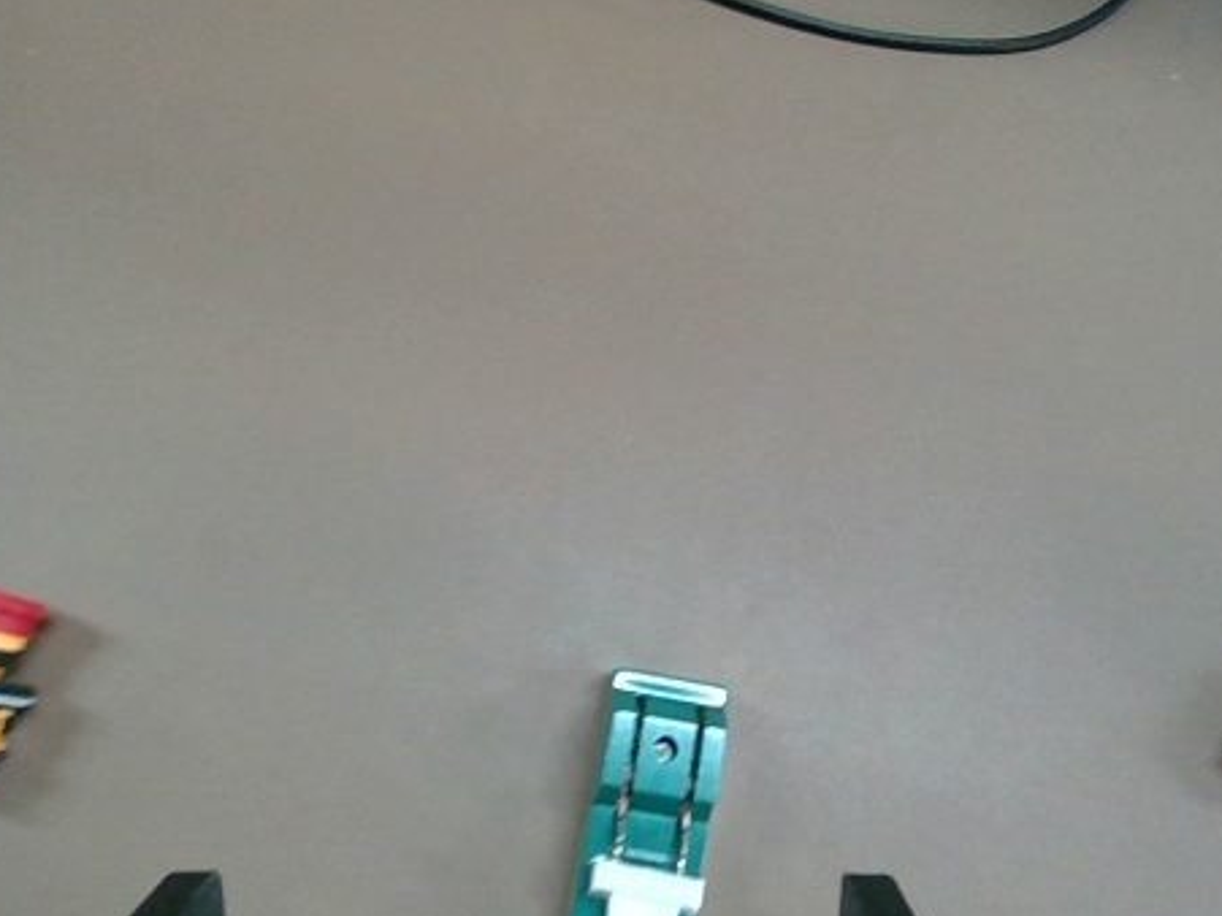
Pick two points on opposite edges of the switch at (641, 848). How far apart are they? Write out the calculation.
Real size ≈ 4.4 cm
Opposite edges: (584, 838), (706, 861)
Apparent size = sqrt((706 - 584)^2 + (861 - 838)^2) = 124 px
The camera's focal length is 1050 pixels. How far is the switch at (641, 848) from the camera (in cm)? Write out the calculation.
Distance from the camera = focal length * real size / apparent size = 1050 * 4.4 / 124 = 37.3 cm
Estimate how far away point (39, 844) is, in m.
0.38
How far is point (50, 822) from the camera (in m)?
0.39
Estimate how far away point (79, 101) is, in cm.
45.7
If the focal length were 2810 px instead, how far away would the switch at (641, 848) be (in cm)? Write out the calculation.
Distance from the camera = focal length * real size / apparent size = 2810 * 4.4 / 124 = 99.7 cm
